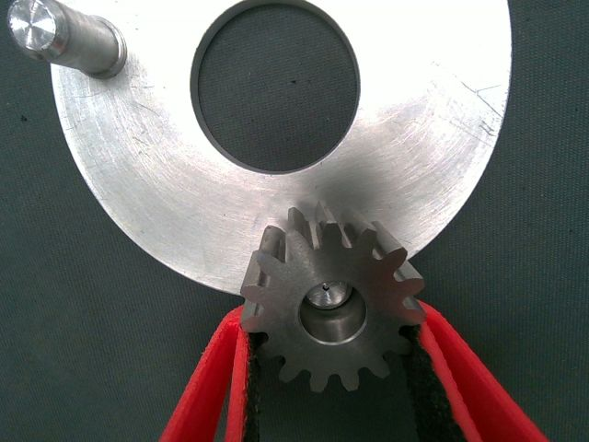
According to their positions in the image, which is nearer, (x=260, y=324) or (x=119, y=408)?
(x=260, y=324)

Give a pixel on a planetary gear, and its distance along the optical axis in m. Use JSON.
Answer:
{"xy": [313, 267], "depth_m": 0.075}

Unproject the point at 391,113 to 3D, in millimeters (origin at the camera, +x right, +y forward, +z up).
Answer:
(28, 106, 34)

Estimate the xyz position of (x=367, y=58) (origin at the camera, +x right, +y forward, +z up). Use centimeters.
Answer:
(2.0, 10.2, 4.9)

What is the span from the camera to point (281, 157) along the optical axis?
116mm

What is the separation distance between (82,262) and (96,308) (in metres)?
0.018

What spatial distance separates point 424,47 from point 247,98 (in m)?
0.054

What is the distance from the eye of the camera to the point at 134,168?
113 millimetres

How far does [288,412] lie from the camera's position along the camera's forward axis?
0.463 feet

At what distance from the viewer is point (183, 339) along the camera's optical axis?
13.5cm

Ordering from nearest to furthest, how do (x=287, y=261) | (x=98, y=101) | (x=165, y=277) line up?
(x=287, y=261) < (x=98, y=101) < (x=165, y=277)

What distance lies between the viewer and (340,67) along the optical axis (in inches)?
4.24

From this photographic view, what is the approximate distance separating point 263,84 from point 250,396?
88 mm

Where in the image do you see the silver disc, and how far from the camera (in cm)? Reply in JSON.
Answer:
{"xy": [139, 184], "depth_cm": 11.4}

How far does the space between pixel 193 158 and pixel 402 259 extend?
7.2cm

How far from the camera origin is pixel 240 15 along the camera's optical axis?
0.347 feet

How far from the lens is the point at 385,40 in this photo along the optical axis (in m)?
0.101

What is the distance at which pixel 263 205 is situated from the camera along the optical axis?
0.376 ft

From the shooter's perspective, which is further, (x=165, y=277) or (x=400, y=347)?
(x=165, y=277)
